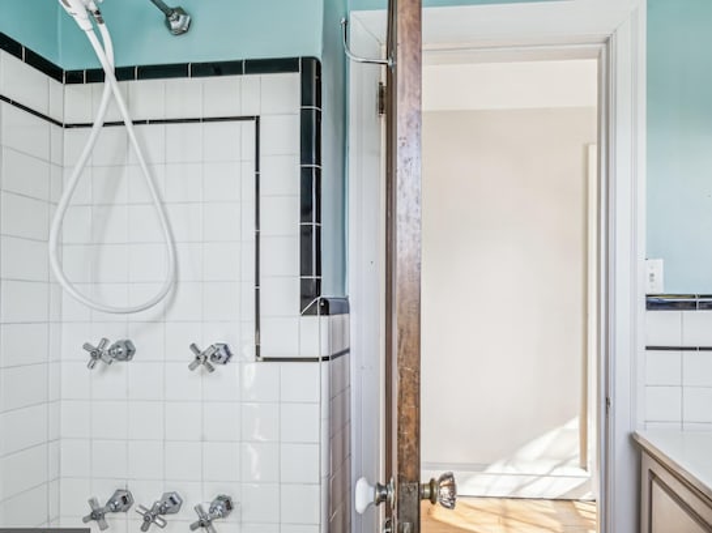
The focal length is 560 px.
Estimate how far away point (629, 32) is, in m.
1.579
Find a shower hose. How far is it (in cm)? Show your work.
Position in the image: (79, 167)
Edges: (102, 21), (115, 311)
Size in pixels = sqrt((115 - 102)^2 + (311 - 21)^2) = 290 px
Real size ≈ 71.3 cm
Depth = focal length * real size / size in pixels = 560 * 71.3 / 290 = 137.7 cm
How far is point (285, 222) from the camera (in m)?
1.484
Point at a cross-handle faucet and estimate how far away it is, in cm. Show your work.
Position in the image: (110, 352)
Edges: (84, 349), (135, 348)
Size in pixels = sqrt((135 - 84)^2 + (349 - 348)^2) = 51 px
Real size ≈ 13.6 cm
Depth = focal length * real size / size in pixels = 560 * 13.6 / 51 = 149.3 cm
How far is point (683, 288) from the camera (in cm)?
159.0
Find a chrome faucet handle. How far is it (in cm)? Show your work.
Position in the image: (109, 507)
Edges: (84, 521), (132, 495)
Size in pixels = sqrt((132 - 84)^2 + (521 - 495)^2) = 55 px
Real size ≈ 14.7 cm
Depth = focal length * real size / size in pixels = 560 * 14.7 / 55 = 149.7 cm
